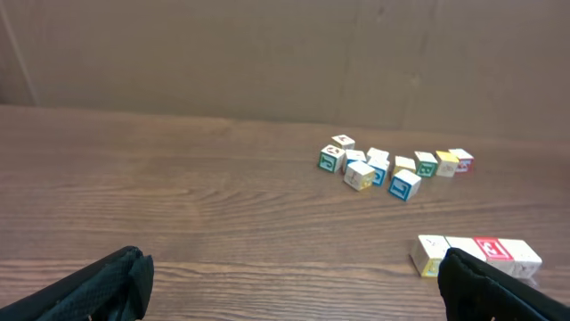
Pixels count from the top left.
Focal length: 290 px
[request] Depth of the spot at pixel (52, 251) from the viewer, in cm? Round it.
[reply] 28
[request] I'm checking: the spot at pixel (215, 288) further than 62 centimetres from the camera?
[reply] no
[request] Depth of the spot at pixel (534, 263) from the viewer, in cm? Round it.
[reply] 29
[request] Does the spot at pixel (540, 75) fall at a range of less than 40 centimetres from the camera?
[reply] no
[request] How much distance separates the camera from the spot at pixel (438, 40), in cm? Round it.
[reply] 55
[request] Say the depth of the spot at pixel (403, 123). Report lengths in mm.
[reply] 642
